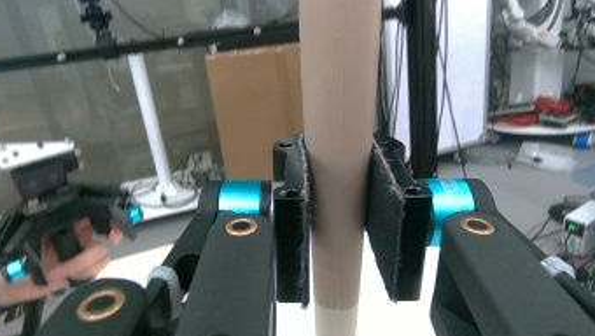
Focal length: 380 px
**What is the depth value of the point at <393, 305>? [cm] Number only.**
50.1

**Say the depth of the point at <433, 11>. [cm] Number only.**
132.5

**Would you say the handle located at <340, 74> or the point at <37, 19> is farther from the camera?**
point at <37, 19>

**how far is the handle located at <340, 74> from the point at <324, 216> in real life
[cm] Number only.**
3.9

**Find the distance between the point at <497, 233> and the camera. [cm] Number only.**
6.8

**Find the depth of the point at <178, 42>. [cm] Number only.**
116.3

